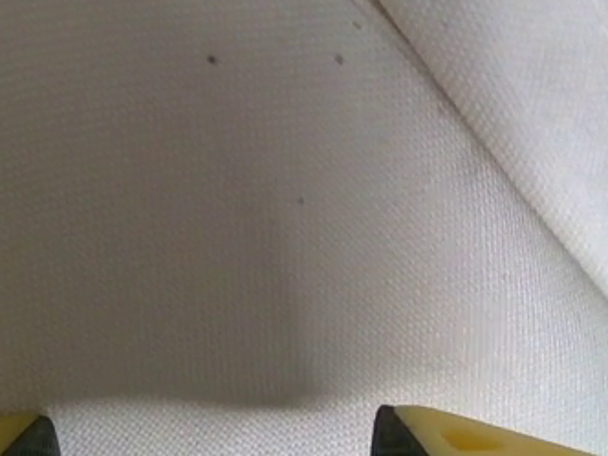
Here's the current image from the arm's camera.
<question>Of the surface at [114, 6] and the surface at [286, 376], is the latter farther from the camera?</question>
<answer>yep</answer>
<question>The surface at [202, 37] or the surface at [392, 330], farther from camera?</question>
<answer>The surface at [392, 330] sits farther back.</answer>
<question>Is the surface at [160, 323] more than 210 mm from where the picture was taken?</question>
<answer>nope</answer>
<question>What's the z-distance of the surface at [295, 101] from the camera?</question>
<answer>Maybe 106 mm.</answer>
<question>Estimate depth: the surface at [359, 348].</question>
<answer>119 mm, roughly.</answer>
